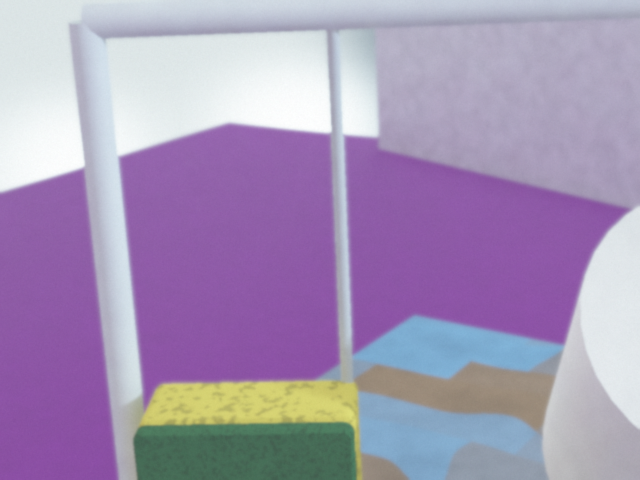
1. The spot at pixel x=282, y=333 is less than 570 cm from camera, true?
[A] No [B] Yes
B
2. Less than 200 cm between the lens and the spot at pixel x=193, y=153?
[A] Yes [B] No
B
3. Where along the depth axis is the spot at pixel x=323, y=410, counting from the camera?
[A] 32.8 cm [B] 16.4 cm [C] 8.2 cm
A
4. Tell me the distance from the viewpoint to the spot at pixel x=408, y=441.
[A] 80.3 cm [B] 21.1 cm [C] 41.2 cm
A
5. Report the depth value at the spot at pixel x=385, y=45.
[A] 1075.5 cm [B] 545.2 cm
B
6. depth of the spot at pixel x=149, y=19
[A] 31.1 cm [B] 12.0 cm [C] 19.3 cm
A
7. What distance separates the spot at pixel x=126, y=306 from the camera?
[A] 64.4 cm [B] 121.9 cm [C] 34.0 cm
C
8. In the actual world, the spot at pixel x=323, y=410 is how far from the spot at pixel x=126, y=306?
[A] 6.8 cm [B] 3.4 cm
A
